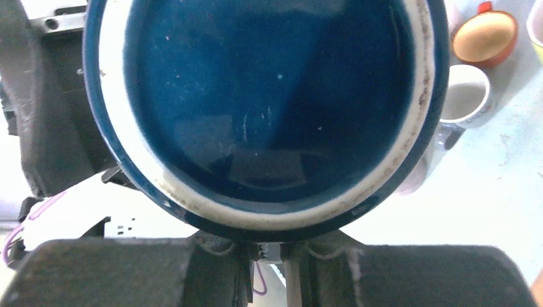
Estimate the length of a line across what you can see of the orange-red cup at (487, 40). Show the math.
Physical span: about 6.5 cm
Edge pixels: (467, 21), (506, 57)
Span in the image = sqrt((506 - 467)^2 + (57 - 21)^2) = 53 px
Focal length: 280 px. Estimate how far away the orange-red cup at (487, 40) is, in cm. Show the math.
Distance = focal length * physical span / span in the image = 280 * 6.5 / 53 = 34.3 cm
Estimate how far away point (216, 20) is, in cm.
7.4
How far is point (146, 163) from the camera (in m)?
0.073
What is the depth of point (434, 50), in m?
0.069
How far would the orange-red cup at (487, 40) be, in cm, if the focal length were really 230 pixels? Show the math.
Distance = focal length * physical span / span in the image = 230 * 6.5 / 53 = 28.2 cm
